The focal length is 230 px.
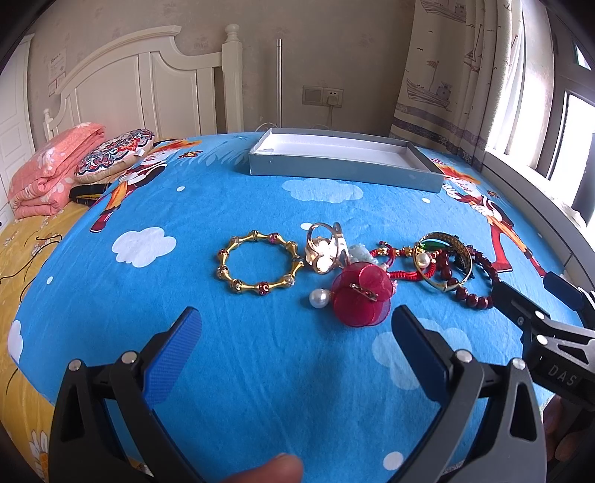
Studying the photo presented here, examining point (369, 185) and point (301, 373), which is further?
point (369, 185)

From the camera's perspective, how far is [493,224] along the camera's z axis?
25.0 cm

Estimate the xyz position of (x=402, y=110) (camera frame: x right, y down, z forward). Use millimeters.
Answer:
(371, -471, 638)

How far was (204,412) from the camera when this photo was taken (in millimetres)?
97

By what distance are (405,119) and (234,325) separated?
804 mm

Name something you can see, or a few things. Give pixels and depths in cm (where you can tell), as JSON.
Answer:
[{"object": "loose-looking pearl", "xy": [319, 298], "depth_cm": 15.0}, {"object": "shallow grey box", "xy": [345, 171], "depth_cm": 29.1}, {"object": "bed", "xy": [260, 371], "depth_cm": 12.0}, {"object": "gold bangle", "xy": [258, 263]}]

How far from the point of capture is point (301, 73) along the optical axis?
2.522 feet

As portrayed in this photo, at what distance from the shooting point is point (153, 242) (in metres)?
0.203

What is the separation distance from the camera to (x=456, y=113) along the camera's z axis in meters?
0.486

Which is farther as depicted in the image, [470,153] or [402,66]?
[402,66]

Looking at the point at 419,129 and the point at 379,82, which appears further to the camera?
the point at 379,82

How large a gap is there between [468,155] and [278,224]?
0.582m

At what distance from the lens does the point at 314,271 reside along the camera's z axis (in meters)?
0.181

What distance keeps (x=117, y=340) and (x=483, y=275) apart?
33.3 cm

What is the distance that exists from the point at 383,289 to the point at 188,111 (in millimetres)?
1076

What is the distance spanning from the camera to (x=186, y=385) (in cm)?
10.8

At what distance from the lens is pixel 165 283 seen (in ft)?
0.544

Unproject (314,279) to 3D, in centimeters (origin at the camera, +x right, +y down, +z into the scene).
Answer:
(1.4, 2.7, 17.6)
